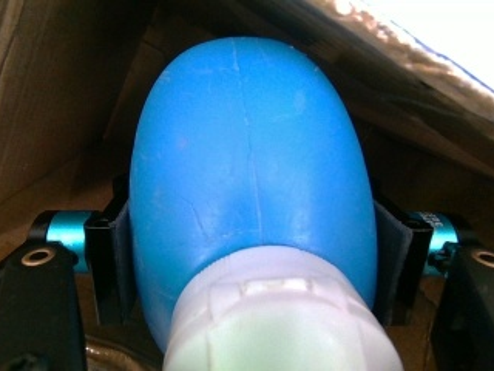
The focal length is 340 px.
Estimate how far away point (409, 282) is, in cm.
8.3
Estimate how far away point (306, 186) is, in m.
0.076
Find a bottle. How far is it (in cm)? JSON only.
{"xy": [252, 209], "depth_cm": 7.4}
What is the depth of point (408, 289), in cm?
8.3
